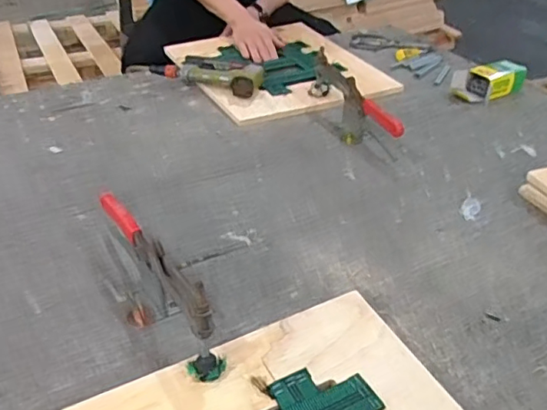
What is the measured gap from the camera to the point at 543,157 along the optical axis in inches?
40.15

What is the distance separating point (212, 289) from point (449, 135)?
1.962 feet

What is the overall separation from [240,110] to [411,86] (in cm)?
41.0

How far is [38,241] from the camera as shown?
0.785 metres

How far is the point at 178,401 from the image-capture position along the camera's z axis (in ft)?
1.904

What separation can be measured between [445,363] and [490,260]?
0.682 ft

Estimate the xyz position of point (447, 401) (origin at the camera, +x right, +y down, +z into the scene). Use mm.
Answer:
(182, 205, 592)

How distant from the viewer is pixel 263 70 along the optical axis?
4.026ft

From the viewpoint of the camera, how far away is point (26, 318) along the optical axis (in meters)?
0.682

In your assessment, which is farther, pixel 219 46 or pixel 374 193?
pixel 219 46

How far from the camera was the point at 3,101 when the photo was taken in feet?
3.766

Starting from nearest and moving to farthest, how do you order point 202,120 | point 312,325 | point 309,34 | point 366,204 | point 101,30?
point 312,325, point 366,204, point 202,120, point 309,34, point 101,30

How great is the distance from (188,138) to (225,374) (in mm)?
548

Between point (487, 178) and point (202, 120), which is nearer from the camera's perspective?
point (487, 178)

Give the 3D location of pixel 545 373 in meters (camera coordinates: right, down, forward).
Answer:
(0.309, 0.192, 0.646)

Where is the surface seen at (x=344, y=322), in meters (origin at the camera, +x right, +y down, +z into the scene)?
(0.084, 0.139, 0.672)

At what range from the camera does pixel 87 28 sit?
8.744ft

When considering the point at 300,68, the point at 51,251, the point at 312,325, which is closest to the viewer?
the point at 312,325

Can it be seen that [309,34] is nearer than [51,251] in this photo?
No

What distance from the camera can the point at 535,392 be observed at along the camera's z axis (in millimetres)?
622

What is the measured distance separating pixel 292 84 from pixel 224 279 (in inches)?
24.11

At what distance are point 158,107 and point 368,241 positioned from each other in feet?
1.839

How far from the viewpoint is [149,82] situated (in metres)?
1.264
